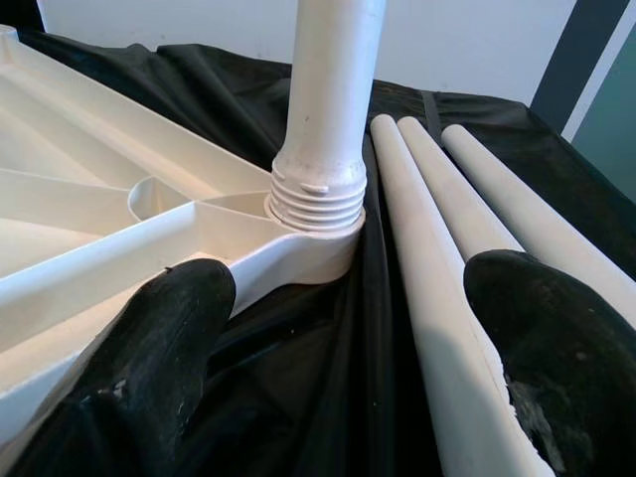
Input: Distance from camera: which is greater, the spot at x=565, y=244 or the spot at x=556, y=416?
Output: spot at x=565, y=244
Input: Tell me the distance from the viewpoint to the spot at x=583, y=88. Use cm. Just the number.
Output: 55.2
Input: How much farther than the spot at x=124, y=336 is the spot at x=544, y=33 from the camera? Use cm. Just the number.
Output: 45.4
